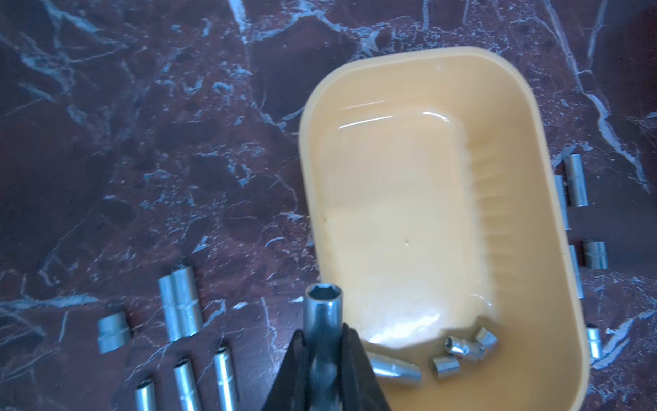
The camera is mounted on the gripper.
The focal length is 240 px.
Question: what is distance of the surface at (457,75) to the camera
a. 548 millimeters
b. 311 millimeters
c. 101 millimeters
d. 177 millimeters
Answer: d

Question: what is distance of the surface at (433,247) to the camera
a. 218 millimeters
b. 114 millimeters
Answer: a

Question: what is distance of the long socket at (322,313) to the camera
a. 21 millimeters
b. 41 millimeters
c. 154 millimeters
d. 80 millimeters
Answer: d

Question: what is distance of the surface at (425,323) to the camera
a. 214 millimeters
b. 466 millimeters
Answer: a

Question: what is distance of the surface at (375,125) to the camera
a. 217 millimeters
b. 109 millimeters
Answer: a

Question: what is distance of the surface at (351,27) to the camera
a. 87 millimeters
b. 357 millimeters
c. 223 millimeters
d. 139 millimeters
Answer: c

